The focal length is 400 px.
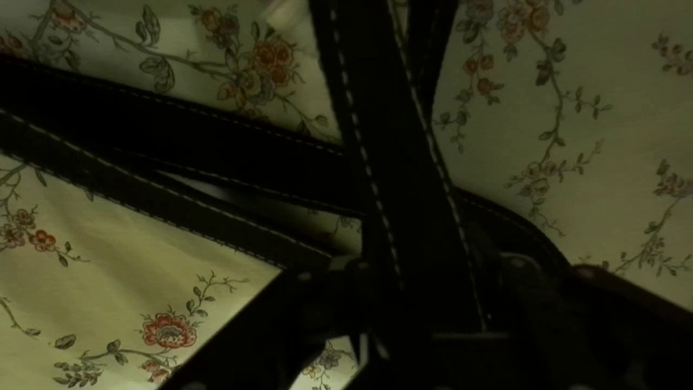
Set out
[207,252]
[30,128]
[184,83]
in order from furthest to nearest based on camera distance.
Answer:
[207,252], [184,83], [30,128]

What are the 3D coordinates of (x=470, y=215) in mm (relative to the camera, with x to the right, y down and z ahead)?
(62, 9, 205)

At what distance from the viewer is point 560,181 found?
21.4 cm

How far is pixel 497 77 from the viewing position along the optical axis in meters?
0.185

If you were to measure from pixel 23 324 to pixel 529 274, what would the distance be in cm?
22.4

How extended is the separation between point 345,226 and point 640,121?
0.534ft

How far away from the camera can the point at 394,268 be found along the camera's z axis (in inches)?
4.98

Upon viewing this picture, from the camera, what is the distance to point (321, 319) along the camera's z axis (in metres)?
0.116

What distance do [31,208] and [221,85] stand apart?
0.322 ft

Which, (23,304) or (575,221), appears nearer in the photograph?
(23,304)

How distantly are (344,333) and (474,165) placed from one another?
0.384 feet

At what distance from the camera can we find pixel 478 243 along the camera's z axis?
145mm

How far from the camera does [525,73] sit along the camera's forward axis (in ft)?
0.612

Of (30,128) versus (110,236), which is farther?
(110,236)

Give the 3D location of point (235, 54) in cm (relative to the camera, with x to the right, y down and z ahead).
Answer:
(-4.7, -5.8, 16.2)

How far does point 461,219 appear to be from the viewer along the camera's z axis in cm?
13.0

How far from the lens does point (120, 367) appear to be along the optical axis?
209 millimetres

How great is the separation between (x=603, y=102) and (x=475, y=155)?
0.069 meters

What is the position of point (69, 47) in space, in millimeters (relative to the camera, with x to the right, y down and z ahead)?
(-108, -58, 154)

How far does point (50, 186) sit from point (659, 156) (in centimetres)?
30.3

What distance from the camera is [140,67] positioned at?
15.9 cm

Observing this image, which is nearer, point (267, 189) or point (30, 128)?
point (30, 128)

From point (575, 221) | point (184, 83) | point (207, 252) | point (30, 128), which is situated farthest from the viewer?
point (575, 221)
